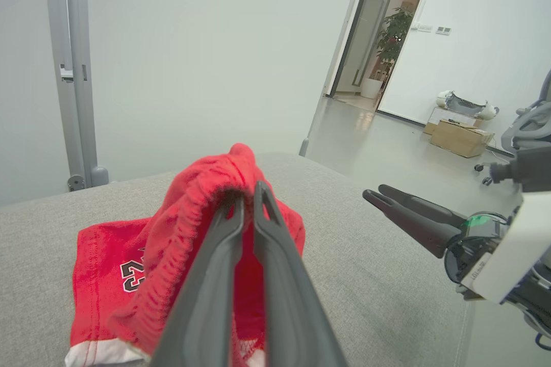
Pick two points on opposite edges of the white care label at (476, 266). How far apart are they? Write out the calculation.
Actual size ≈ 2.8 cm
Edge pixels: (467, 287), (482, 255)
Size in pixels = √((482 − 467)² + (287 − 255)²) = 35 px
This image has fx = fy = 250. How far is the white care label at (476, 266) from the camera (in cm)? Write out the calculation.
Depth = focal length × actual size / size in pixels = 250 × 2.8 / 35 = 20.0 cm
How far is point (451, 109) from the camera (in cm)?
322.4
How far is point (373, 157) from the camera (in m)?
2.338
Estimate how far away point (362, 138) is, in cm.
277.7
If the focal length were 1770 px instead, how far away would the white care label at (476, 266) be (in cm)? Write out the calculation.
Depth = focal length × actual size / size in pixels = 1770 × 2.8 / 35 = 141.6 cm
